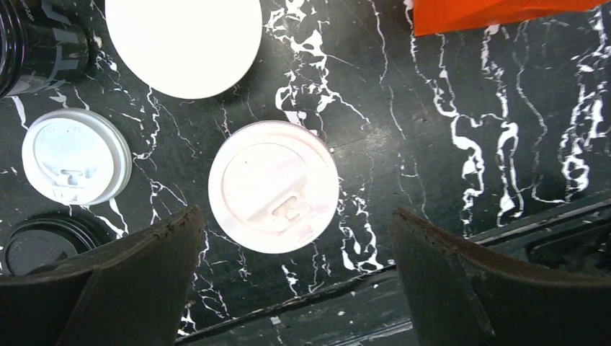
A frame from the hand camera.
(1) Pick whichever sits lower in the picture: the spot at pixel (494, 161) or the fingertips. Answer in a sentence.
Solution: In the picture, the fingertips appear lower than the spot at pixel (494, 161).
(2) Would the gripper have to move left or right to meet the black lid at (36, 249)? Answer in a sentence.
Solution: In the photo, the black lid at (36, 249) is found to the left of the gripper.
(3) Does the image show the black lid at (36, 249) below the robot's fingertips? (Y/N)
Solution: Y.
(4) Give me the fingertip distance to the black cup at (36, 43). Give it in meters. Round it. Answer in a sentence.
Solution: Right now, the black cup at (36, 43) is 0.19 m from the gripper tips.
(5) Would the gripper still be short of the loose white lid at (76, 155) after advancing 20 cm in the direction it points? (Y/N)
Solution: N
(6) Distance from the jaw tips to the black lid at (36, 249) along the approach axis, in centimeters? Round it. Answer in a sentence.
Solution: Measured along the approach axis, the fingertips are short of the black lid at (36, 249) by 5 cm.
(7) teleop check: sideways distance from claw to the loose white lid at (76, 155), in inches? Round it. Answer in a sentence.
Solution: The left/right displacement of the loose white lid at (76, 155) relative to the tool tip is 8 in to the left.
